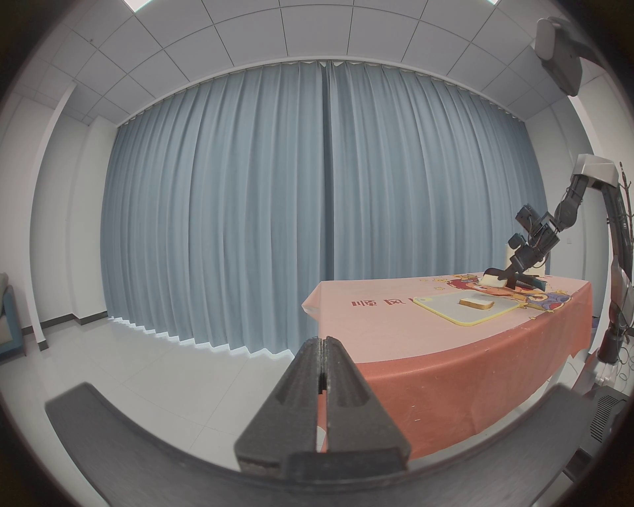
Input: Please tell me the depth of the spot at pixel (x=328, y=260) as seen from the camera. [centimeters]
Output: ~126 centimeters
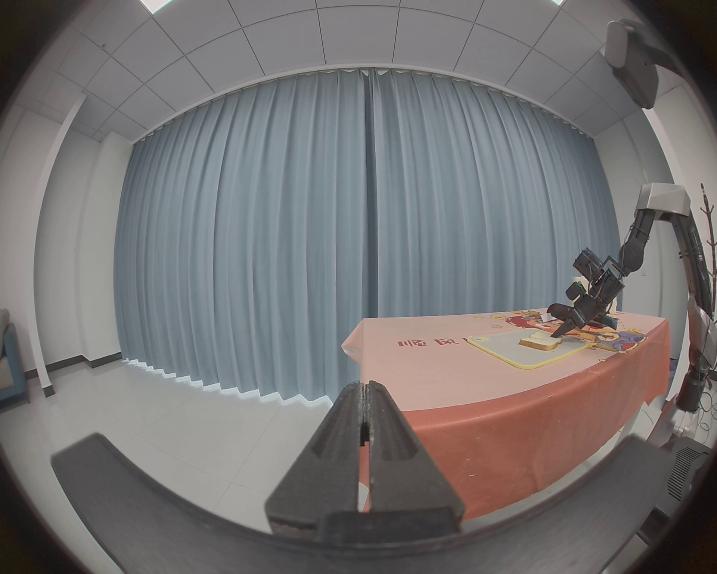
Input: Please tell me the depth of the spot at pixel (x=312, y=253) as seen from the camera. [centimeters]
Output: ~127 centimeters
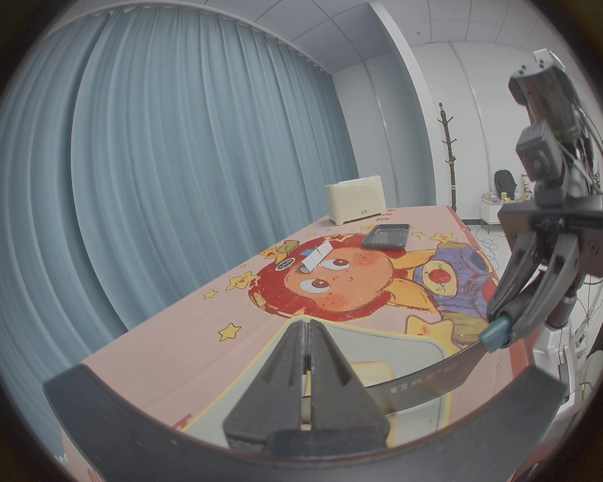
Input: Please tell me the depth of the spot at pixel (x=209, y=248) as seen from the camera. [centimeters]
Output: ~86 centimeters
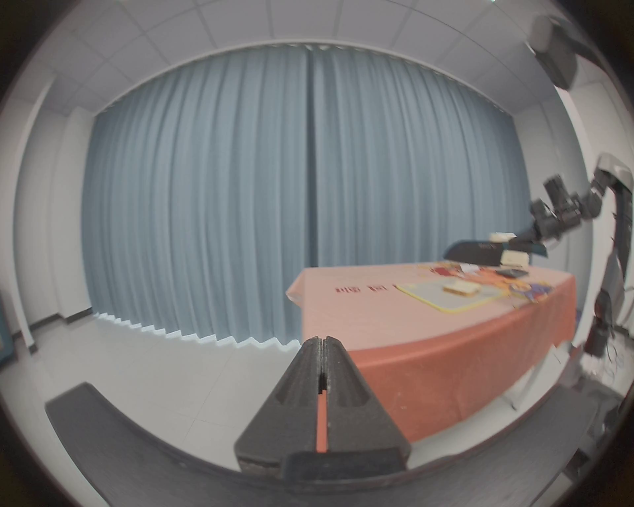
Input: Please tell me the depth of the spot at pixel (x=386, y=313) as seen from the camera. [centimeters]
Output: ~30 centimeters
